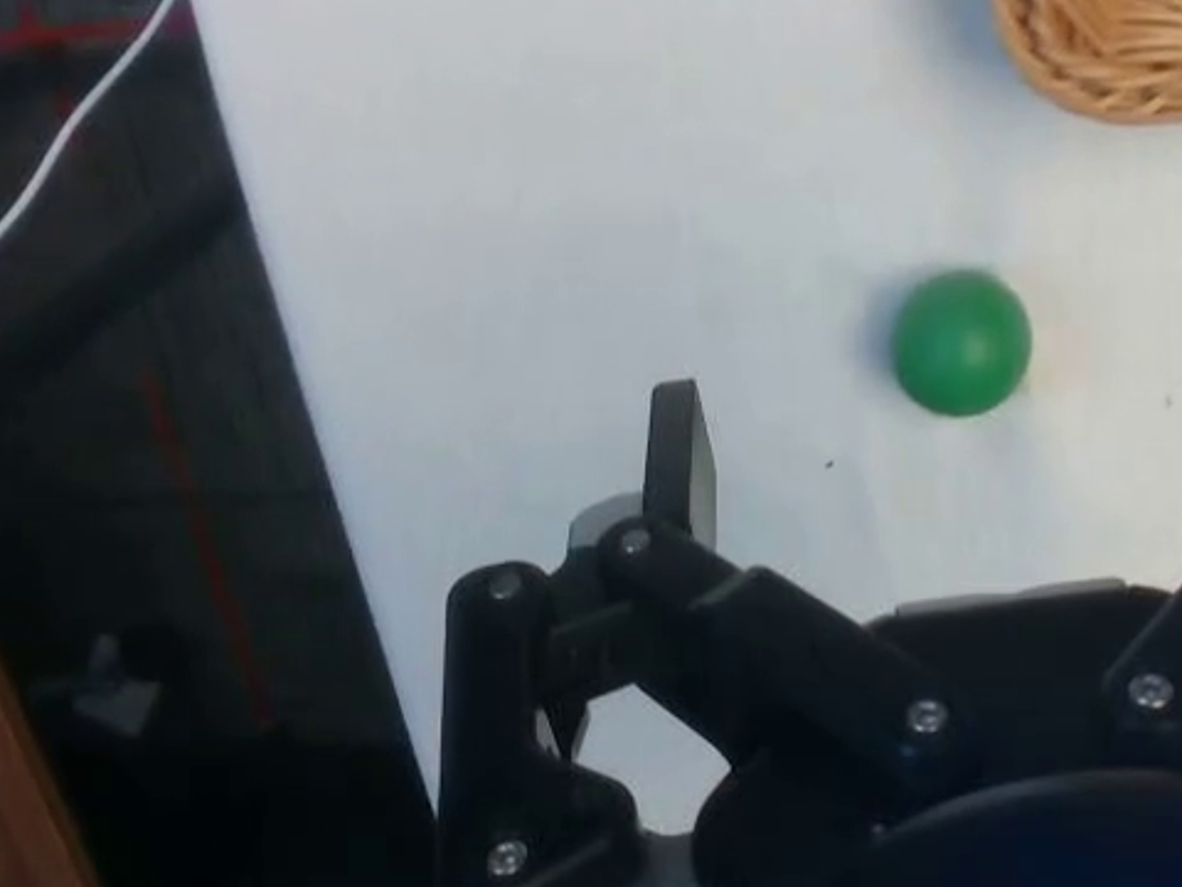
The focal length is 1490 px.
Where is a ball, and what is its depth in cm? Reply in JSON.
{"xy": [959, 343], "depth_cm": 43.6}
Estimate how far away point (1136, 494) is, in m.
0.498
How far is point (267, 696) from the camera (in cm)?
163.2
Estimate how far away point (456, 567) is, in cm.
55.2
